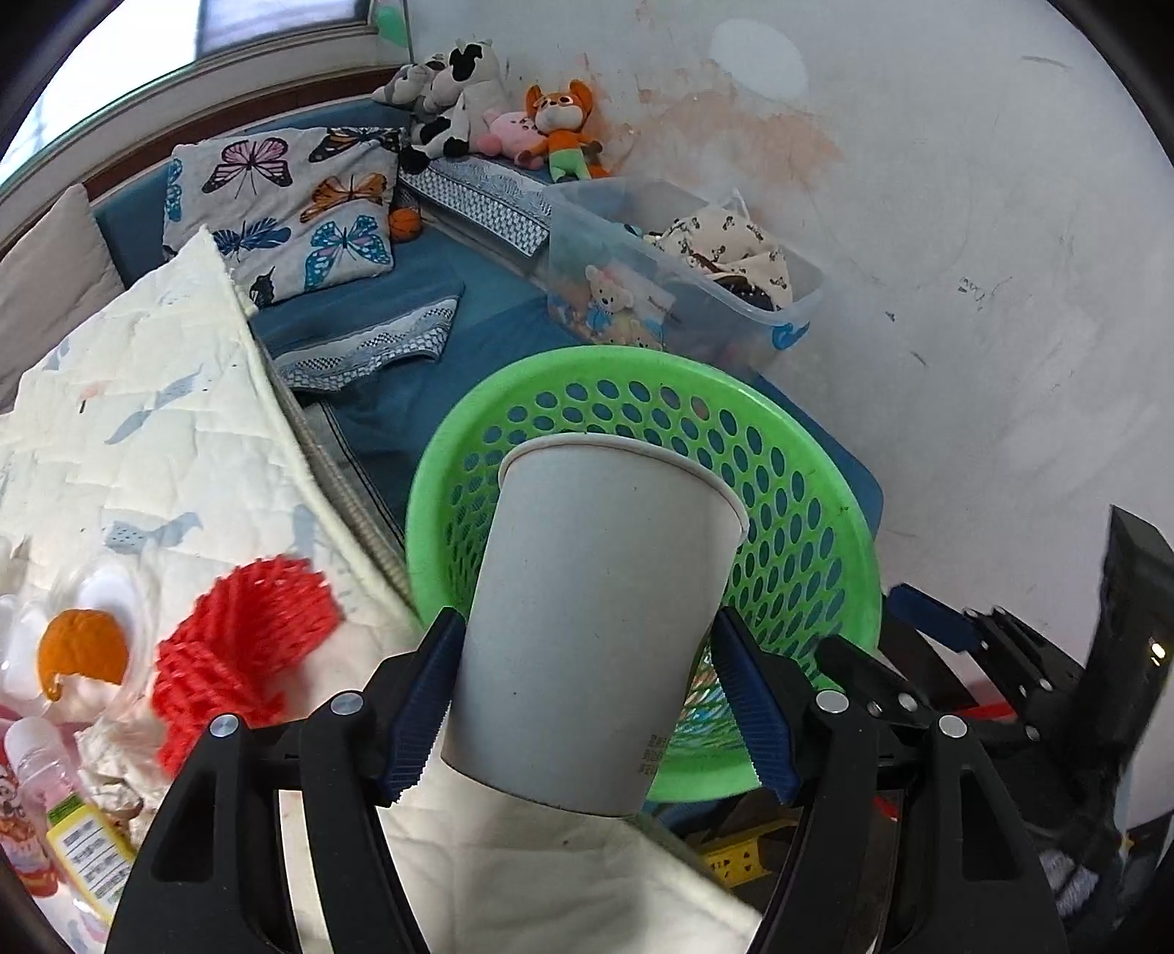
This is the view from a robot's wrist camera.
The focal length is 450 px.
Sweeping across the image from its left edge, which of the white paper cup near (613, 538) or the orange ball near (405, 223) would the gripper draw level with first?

the orange ball

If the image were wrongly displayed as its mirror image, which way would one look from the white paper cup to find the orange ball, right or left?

right

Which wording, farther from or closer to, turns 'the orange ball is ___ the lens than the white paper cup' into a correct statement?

farther from

